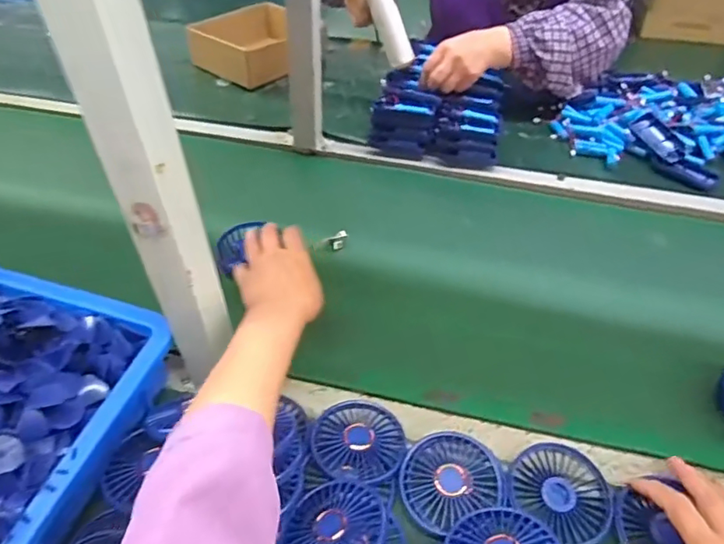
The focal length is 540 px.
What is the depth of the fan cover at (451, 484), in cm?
48.4
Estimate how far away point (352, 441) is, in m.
0.502
